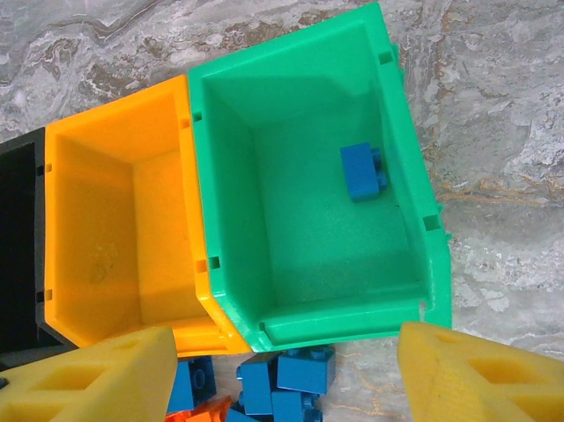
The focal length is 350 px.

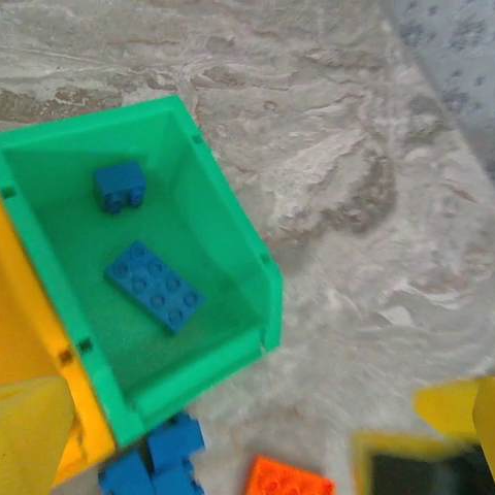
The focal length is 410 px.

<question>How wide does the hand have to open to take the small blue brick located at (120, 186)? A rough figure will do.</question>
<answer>0.03 m</answer>
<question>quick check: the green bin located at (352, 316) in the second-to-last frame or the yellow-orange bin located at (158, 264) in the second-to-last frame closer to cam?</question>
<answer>The green bin is nearer the lens.</answer>
